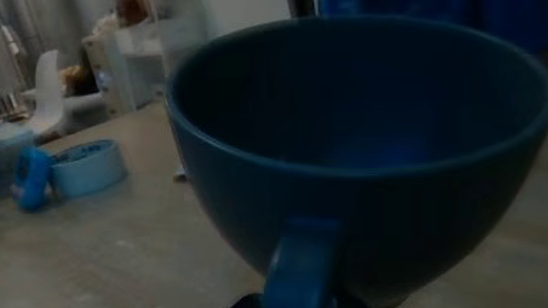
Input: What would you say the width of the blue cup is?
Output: 0.092 m.
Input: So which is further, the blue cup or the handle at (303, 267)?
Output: The blue cup.
